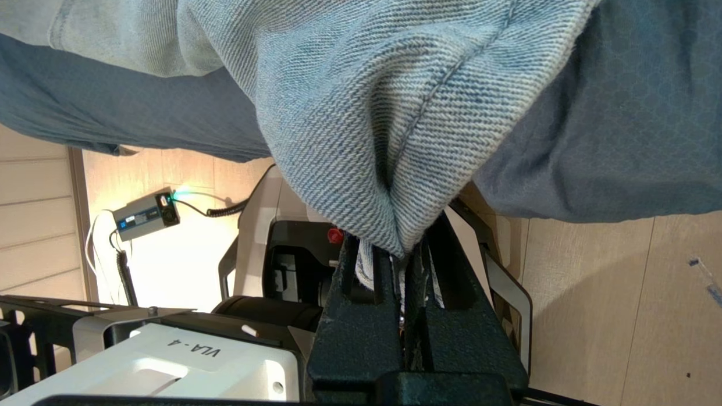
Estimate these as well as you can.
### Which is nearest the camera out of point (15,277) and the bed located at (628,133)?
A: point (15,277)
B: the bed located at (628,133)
B

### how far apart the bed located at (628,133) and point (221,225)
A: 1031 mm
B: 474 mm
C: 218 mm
A

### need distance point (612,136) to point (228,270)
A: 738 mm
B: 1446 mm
A

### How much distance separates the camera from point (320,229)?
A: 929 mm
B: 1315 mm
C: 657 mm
C

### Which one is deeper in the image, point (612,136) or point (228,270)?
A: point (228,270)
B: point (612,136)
A

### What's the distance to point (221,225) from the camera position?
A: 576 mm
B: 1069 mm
B

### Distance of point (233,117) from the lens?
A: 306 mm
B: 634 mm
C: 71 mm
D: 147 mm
A

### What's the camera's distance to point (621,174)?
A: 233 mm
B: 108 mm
A

